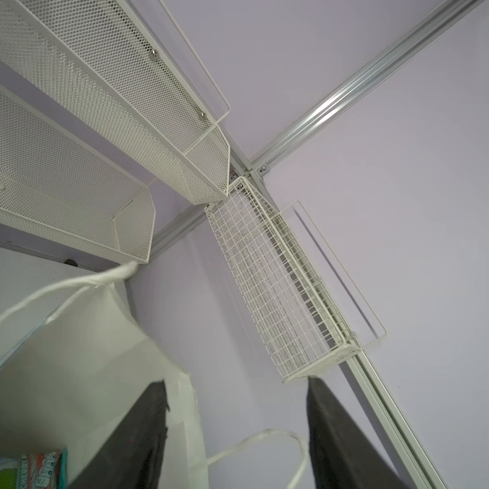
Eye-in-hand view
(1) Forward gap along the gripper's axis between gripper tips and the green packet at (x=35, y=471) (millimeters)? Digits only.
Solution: 83
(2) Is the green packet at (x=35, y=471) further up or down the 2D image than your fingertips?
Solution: down
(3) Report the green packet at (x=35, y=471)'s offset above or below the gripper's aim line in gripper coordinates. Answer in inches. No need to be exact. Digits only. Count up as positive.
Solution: -9
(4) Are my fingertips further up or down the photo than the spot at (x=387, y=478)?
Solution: up
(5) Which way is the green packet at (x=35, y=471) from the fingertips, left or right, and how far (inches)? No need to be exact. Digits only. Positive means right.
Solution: -8
